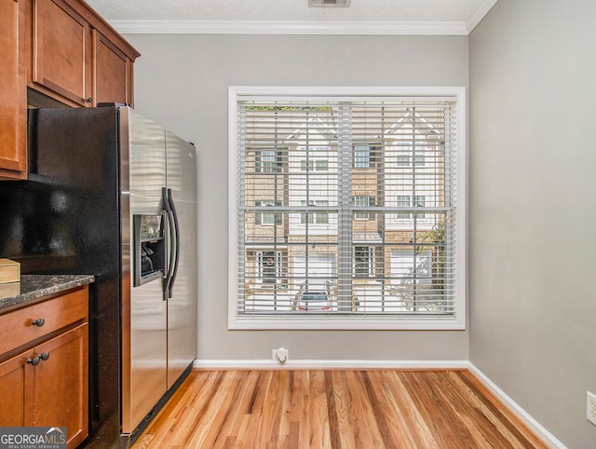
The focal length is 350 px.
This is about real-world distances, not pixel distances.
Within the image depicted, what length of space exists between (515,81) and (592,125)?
0.72 metres

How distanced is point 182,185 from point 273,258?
92cm

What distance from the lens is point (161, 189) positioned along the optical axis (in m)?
2.11

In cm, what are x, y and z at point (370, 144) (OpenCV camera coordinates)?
(59, -65, 287)

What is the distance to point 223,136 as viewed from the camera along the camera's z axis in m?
2.80

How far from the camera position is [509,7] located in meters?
2.23

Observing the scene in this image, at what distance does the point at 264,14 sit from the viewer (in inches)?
104

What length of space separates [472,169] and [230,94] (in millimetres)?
1995

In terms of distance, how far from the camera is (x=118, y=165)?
1.76 meters

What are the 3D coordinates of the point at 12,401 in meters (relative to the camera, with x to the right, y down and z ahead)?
(-1.11, 0.69, 1.37)

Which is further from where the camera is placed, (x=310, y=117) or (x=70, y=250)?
(x=310, y=117)

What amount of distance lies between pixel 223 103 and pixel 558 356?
272 cm

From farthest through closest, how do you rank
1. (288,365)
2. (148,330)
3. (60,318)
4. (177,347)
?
(288,365) > (177,347) > (148,330) > (60,318)

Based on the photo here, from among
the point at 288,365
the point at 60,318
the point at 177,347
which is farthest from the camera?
the point at 288,365

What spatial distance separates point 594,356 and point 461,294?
1.22m

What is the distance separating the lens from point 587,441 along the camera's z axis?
64.7 inches

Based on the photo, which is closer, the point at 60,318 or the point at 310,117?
the point at 60,318

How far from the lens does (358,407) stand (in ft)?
7.35

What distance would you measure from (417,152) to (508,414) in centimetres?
192

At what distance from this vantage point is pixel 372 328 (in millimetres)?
2814

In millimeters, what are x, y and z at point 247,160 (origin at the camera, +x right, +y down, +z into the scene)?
(-416, -522, 2873)

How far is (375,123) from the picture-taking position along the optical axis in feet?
9.39

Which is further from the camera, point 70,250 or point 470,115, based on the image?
point 470,115
